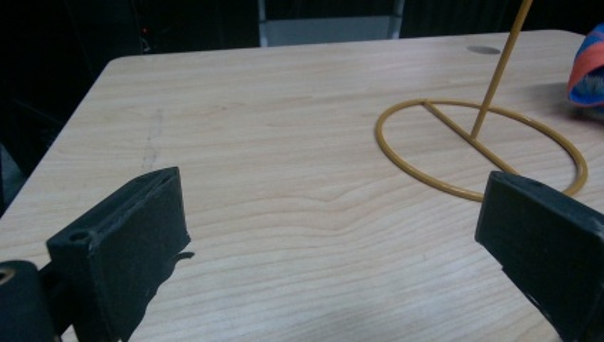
**Is it point (232, 134) or point (406, 56) that's farther from the camera?**
Between point (232, 134) and point (406, 56), the more distant from the lens is point (406, 56).

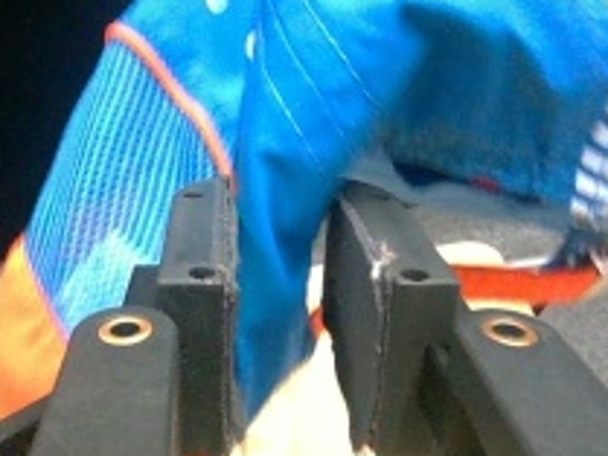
**Is it point (7, 47) or point (542, 416) that's farther from the camera?**
Between point (7, 47) and point (542, 416), the more distant from the lens is point (7, 47).

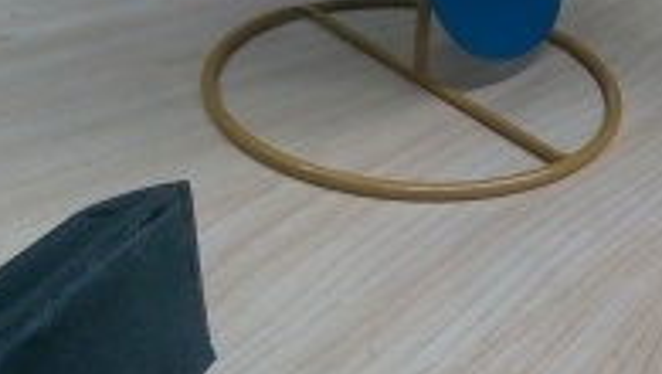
**Is it point (476, 294) or point (436, 164) that's farther from the camera?**
Between point (476, 294) and point (436, 164), the more distant from the lens is point (436, 164).

